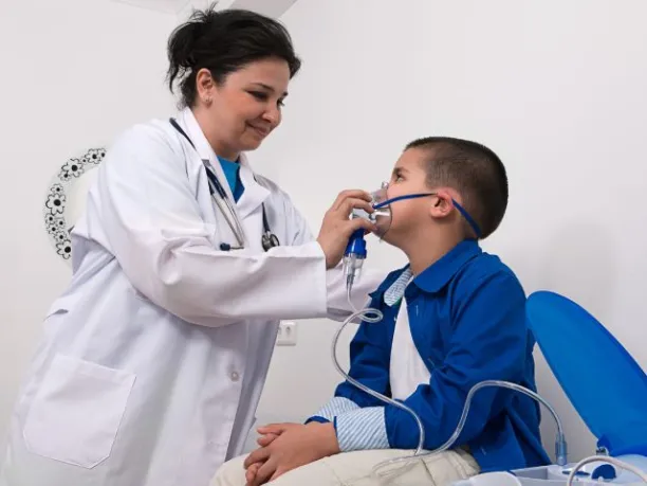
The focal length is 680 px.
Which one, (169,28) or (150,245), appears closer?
(150,245)

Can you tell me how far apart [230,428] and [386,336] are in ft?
1.27

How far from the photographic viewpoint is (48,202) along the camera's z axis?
2.93 metres

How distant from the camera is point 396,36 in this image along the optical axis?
2074 millimetres

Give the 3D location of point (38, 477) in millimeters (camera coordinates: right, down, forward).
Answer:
(-558, 457, 1336)

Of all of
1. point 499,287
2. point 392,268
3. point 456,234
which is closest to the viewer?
point 499,287

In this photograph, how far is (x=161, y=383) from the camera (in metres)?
1.38

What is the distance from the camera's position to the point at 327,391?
2.23 m

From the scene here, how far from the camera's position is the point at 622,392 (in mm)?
835

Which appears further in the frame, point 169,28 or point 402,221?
point 169,28

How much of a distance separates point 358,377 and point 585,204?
0.57 metres

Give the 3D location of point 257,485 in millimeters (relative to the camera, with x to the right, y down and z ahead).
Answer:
(-104, 382, 1078)

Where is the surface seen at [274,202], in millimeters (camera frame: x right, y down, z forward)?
(-128, -104, 1774)

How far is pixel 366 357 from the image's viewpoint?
1338 millimetres

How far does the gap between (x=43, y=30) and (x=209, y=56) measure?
1.73m

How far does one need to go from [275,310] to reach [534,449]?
512 millimetres

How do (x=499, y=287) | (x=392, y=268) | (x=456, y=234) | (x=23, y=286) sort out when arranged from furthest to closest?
1. (x=23, y=286)
2. (x=392, y=268)
3. (x=456, y=234)
4. (x=499, y=287)

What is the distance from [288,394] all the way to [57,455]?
4.08 ft

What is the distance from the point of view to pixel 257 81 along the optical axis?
159cm

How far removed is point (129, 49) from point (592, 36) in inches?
92.9

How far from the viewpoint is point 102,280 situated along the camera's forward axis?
1425 millimetres

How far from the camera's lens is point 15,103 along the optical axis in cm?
291

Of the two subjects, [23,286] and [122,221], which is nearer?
[122,221]
